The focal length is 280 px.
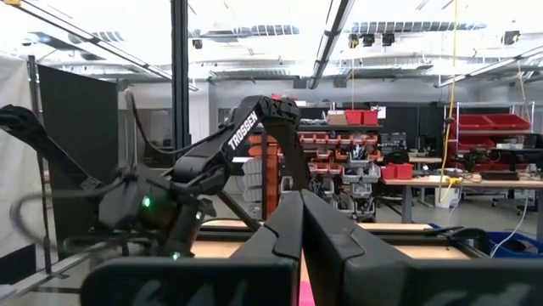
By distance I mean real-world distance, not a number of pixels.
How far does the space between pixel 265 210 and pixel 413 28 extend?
3.332 metres

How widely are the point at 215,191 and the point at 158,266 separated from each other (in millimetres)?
368

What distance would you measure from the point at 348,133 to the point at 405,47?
3131 millimetres

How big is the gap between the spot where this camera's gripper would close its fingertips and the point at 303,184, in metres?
0.594

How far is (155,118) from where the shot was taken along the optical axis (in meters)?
5.001

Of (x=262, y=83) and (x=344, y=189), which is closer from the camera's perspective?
(x=344, y=189)

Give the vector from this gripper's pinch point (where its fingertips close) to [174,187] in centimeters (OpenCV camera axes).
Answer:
(-13.9, 2.4, 25.1)

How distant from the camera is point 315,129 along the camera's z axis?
2.432 metres

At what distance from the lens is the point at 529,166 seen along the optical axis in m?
3.096

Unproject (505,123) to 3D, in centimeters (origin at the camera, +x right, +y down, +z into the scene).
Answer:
(287.8, -38.4, 335.3)

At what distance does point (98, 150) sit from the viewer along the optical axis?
253.7 centimetres

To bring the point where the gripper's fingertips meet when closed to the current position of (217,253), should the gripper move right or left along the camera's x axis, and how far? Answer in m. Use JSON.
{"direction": "left", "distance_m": 0.145}

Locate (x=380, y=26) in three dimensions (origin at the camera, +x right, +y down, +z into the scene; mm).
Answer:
(1567, -1851, 3944)

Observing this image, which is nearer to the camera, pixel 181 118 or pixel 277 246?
pixel 277 246

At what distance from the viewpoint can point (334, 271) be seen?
6.3 centimetres

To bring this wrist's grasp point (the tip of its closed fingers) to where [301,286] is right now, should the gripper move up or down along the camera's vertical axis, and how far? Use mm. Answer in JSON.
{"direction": "down", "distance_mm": 212}

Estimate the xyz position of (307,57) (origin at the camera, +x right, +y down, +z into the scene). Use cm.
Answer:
(62.0, -171.2, 482.1)

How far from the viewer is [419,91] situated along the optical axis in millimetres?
4764

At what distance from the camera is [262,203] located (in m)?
2.831

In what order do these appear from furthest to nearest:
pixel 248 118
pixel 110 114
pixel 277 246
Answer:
pixel 110 114
pixel 248 118
pixel 277 246

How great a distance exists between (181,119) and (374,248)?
2.464 feet

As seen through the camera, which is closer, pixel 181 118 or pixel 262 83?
pixel 181 118

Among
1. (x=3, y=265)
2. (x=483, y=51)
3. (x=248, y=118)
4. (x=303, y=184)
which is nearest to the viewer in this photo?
(x=248, y=118)

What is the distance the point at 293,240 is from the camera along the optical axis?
66 millimetres

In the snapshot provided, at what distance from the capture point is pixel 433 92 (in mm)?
4743

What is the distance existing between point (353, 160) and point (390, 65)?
317.0 centimetres

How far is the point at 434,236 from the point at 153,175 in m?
0.726
